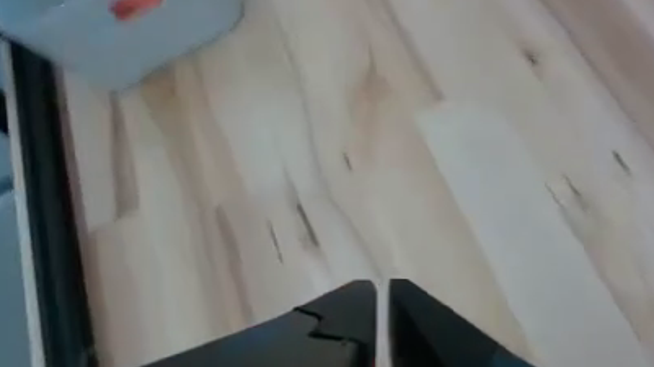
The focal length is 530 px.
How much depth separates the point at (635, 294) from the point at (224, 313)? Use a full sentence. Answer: Relative to the point at (635, 294), the point at (224, 313) is further back by 5.7 cm.
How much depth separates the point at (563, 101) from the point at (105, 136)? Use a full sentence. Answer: Relative to the point at (563, 101), the point at (105, 136) is further back by 9.0 cm.
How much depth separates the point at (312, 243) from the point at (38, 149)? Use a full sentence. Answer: Relative to the point at (312, 243), the point at (38, 149) is further back by 7.2 cm.
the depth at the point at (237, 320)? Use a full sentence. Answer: The point at (237, 320) appears at a camera distance of 29.9 cm.
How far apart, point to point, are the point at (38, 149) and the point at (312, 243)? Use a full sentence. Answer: distance from the point at (38, 149) to the point at (312, 243) is roughly 21.7 cm
